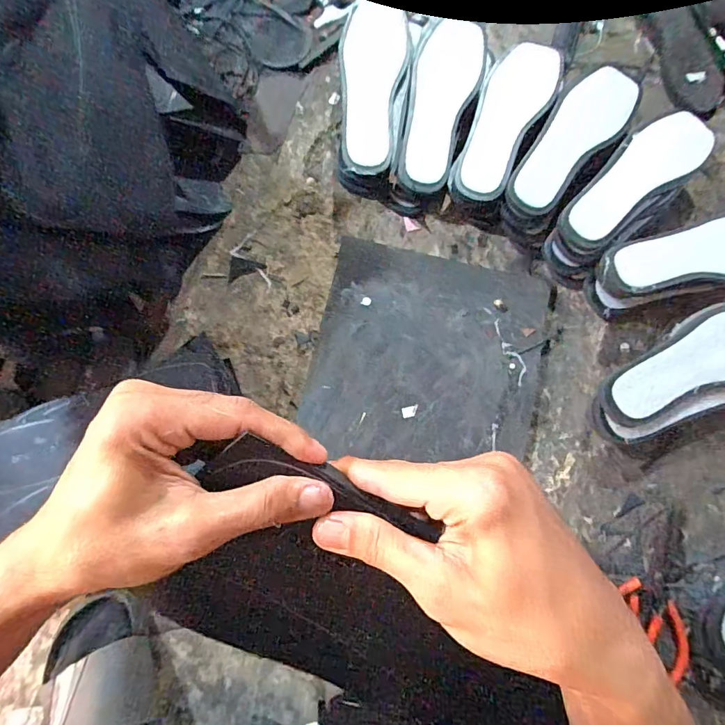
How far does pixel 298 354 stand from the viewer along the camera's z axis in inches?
22.86

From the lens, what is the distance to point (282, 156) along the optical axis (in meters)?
0.628

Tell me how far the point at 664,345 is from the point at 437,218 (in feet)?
1.092

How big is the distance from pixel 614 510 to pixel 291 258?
52.6 cm

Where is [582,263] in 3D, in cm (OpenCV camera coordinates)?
(28.8, -13.0, 57.9)

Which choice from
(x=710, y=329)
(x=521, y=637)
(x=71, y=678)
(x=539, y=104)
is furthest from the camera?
(x=539, y=104)

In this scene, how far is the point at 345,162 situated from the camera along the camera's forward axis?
58.0 centimetres

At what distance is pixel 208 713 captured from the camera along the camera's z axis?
482 millimetres

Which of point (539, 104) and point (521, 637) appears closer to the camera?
point (521, 637)

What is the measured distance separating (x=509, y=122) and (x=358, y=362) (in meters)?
0.377

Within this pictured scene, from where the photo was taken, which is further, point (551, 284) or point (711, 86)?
point (711, 86)

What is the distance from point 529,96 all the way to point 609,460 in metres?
0.490

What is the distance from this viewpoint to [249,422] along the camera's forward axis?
19.2cm

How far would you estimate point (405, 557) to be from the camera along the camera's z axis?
191 mm

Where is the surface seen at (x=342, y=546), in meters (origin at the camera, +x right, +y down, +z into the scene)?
(-0.009, 0.084, 0.202)

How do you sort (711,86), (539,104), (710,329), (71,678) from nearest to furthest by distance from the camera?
(71,678) → (710,329) → (539,104) → (711,86)

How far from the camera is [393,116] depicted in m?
0.595

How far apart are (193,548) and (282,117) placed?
633mm

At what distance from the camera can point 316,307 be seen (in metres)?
0.603

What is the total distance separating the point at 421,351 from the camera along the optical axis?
0.584 meters

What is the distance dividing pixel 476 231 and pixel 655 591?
1.639ft

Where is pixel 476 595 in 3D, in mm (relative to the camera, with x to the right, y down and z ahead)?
(45, 93, 177)

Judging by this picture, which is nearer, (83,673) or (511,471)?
(511,471)
